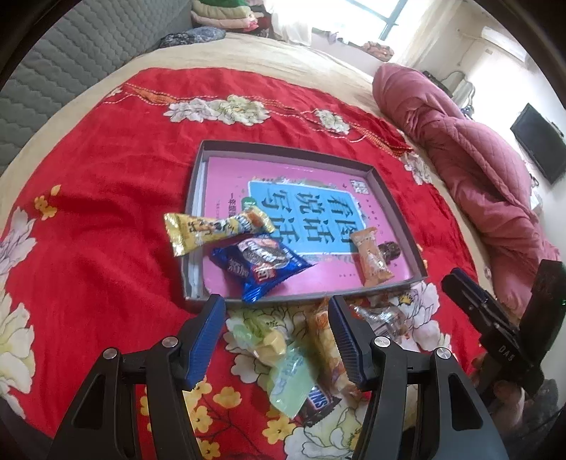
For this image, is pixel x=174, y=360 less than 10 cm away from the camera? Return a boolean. true
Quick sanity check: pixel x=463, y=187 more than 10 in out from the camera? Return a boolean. true
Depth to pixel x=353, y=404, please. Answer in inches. It's about 6.6 in away.
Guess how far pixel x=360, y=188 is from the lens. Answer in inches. The depth is 14.1 in.
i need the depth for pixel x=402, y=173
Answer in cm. I'd estimate 44.5 cm.
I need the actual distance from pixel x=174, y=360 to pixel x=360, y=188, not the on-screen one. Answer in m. Estimated: 0.371 m.
